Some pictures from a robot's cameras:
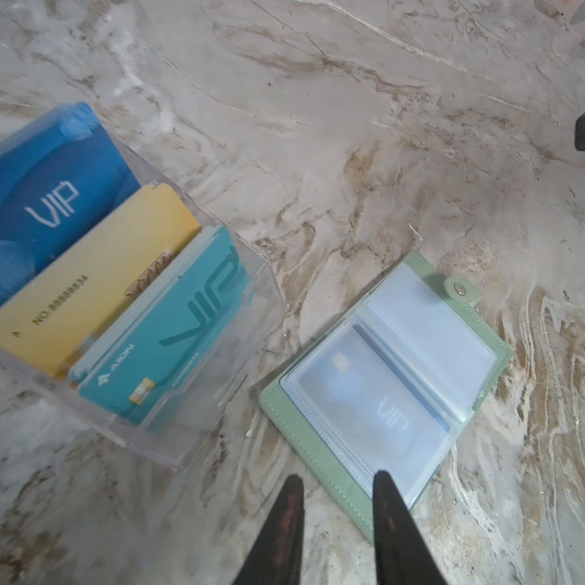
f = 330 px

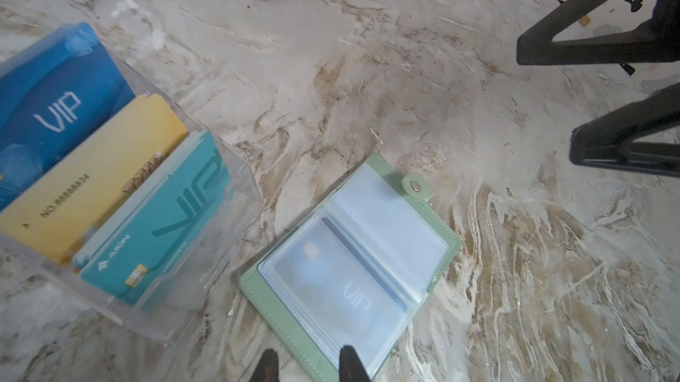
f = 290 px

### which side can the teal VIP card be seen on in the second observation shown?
left

